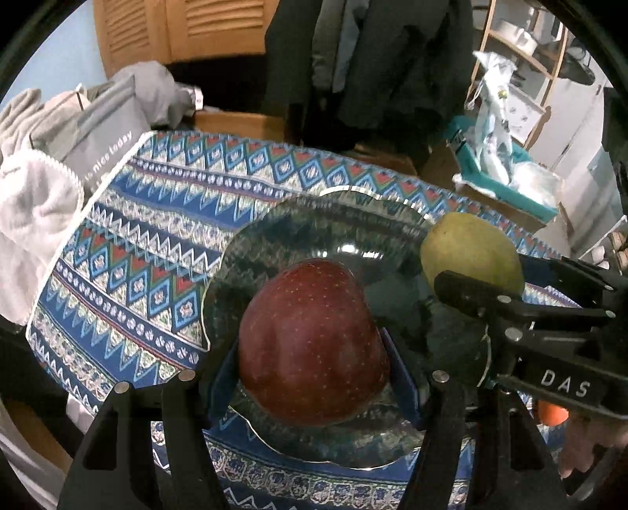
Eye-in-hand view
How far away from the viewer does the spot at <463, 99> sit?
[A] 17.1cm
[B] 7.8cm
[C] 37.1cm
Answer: C
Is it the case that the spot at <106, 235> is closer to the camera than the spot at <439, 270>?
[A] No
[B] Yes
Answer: A
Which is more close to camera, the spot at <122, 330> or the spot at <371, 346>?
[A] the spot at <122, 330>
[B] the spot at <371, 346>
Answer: B
